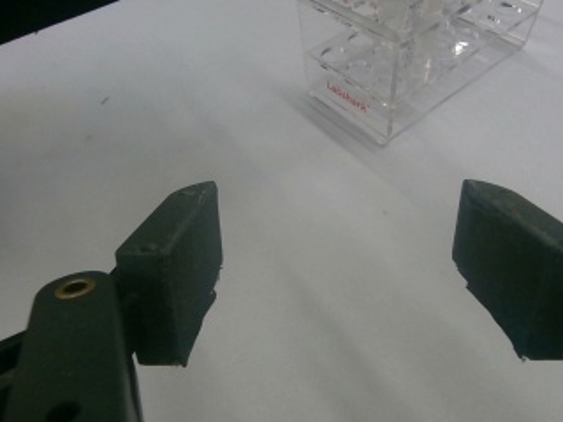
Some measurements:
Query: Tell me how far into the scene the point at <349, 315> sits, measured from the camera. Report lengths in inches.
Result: About 7.1 in.
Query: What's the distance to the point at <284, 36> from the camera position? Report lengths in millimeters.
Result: About 331 mm.
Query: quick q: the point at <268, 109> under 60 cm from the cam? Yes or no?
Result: Yes.
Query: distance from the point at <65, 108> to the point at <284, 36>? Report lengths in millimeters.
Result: About 184 mm.
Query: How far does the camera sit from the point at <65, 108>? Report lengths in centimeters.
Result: About 30.6 cm.
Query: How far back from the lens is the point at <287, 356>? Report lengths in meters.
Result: About 0.175 m.
